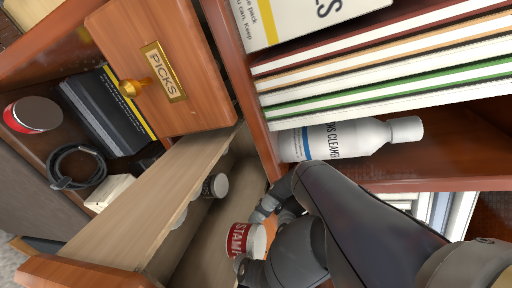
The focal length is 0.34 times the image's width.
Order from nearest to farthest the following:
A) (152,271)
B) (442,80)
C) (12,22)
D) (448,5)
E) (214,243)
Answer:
(448,5)
(442,80)
(152,271)
(214,243)
(12,22)

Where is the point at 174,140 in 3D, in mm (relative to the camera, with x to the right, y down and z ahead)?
(-104, -4, 243)

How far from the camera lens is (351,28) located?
0.504 feet

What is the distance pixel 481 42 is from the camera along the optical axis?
0.122 meters

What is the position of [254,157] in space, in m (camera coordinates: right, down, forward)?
(-0.003, 0.024, 0.339)

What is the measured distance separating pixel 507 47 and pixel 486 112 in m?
0.140

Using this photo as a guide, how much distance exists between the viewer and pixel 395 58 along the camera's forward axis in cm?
13.9

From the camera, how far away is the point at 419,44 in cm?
13.0

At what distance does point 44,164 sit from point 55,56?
0.688ft

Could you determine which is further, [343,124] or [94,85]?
[94,85]

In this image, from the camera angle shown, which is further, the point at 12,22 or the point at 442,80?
the point at 12,22

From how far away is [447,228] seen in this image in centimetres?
22.5

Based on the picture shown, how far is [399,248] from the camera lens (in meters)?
0.060

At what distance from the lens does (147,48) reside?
155 millimetres

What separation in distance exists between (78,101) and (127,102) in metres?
0.084

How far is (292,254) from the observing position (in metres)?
0.090

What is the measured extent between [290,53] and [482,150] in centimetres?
20.8

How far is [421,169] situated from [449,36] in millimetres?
120

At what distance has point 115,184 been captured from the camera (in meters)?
0.388

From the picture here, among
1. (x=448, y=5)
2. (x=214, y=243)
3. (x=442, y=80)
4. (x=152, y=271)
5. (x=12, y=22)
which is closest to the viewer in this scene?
(x=448, y=5)

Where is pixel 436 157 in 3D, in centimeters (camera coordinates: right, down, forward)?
(18.3, 1.4, 19.2)

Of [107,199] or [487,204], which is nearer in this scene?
[487,204]
